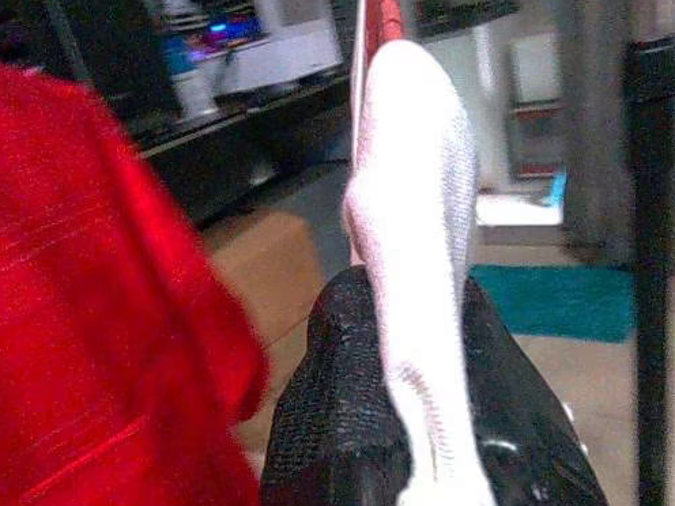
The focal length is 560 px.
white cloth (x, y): (419, 343)
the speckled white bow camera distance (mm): Speckled white bow not visible
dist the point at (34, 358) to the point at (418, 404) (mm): 255
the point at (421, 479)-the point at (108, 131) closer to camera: point at (421, 479)
